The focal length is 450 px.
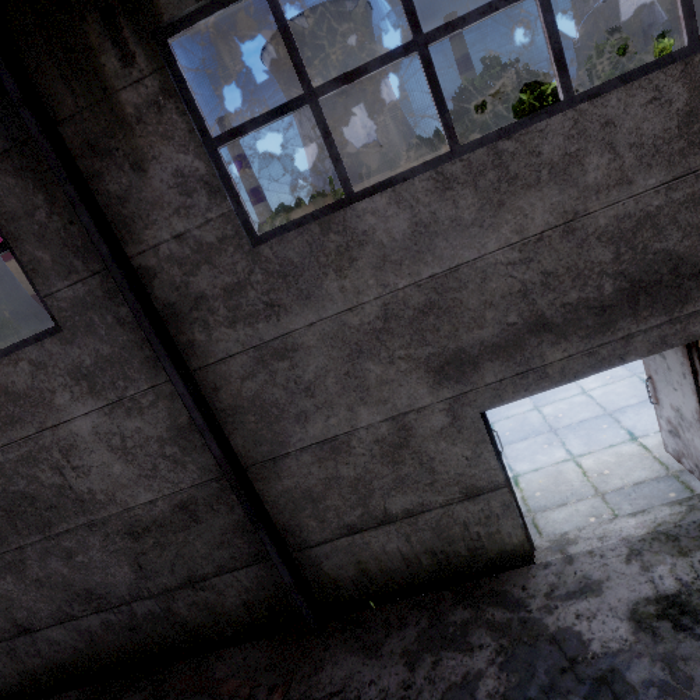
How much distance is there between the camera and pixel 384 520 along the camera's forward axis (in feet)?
18.0

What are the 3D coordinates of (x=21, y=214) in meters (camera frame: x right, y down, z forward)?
(-3.41, -1.41, 4.84)

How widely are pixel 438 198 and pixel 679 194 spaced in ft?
7.47

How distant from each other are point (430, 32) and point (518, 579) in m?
5.98

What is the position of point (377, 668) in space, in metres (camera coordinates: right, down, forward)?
(0.32, 3.66, 5.07)

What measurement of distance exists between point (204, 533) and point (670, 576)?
543 cm

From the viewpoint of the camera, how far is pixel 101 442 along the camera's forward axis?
557cm

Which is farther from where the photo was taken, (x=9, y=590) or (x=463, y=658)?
(x=9, y=590)

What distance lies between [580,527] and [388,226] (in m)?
4.69

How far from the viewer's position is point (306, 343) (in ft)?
16.2

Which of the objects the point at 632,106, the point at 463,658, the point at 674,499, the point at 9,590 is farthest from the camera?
the point at 9,590

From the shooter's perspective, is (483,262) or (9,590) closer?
(483,262)

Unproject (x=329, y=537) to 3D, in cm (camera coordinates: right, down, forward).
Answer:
(-24, 238, 564)

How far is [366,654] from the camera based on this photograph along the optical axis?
17.4 ft

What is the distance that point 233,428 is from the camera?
5.33 meters

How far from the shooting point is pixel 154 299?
4961mm

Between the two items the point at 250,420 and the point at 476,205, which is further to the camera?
the point at 250,420

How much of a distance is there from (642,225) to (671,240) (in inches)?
13.2

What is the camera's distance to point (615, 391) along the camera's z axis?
840 centimetres

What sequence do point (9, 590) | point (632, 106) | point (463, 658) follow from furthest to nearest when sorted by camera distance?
point (9, 590) → point (463, 658) → point (632, 106)

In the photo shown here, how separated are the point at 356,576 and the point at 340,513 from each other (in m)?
0.97

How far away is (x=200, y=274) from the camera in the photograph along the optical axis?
4824 mm

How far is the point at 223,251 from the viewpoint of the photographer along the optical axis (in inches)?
186
